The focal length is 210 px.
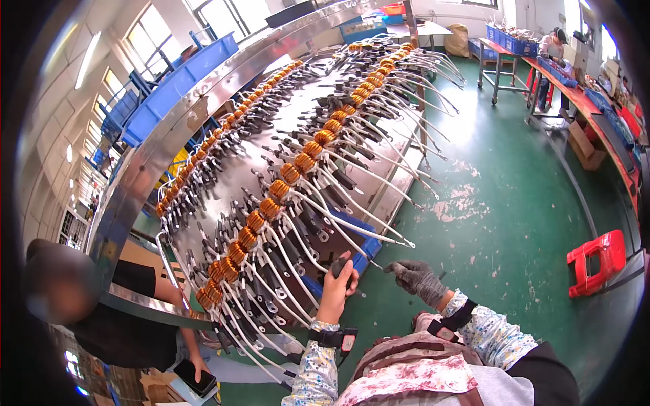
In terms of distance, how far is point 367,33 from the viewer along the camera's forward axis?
1.746 m

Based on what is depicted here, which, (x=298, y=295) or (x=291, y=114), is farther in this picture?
(x=291, y=114)

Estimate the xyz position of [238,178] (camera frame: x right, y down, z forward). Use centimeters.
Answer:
(-38.9, -9.5, 75.7)

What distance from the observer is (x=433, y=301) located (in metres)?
0.328

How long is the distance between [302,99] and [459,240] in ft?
4.292

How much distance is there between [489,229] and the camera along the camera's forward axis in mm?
1183

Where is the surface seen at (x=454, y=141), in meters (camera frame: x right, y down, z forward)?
(1.135, -0.591, 1.715)

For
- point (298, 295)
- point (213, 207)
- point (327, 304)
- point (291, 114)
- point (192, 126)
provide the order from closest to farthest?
point (192, 126) → point (327, 304) → point (298, 295) → point (213, 207) → point (291, 114)

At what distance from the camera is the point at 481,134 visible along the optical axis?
164.8 centimetres

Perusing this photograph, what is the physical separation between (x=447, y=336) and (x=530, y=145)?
7.136 ft

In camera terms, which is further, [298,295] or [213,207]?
[213,207]

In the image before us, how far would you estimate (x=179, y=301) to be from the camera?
0.488 meters

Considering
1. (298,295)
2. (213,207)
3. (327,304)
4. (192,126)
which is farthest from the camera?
(213,207)

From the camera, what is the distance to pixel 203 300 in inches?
16.65

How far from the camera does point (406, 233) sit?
1419 mm

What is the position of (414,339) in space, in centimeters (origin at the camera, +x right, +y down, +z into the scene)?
(17.8, 31.5, 38.0)

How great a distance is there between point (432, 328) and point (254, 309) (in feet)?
1.305

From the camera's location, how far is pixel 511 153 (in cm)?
137.7

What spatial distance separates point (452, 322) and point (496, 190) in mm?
1489

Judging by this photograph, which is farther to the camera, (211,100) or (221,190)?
(221,190)

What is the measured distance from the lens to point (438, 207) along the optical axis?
1.403 metres

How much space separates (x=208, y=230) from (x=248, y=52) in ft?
2.134

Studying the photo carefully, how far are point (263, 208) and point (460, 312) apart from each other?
50.0cm
